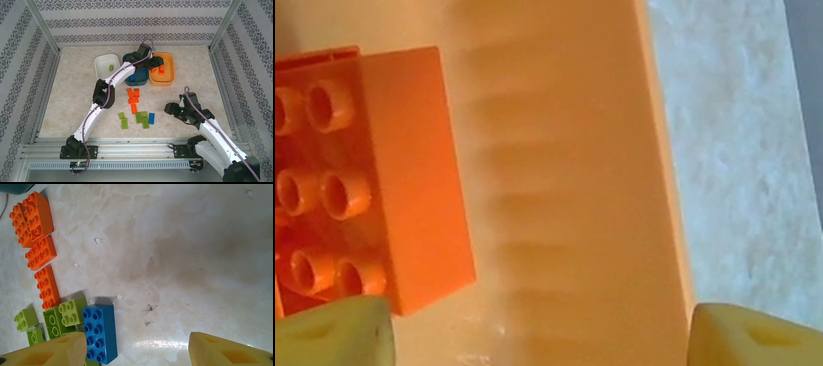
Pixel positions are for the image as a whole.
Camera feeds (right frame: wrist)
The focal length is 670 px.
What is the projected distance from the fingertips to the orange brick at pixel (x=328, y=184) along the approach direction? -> 0.038 m
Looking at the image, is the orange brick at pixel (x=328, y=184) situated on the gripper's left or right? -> Left
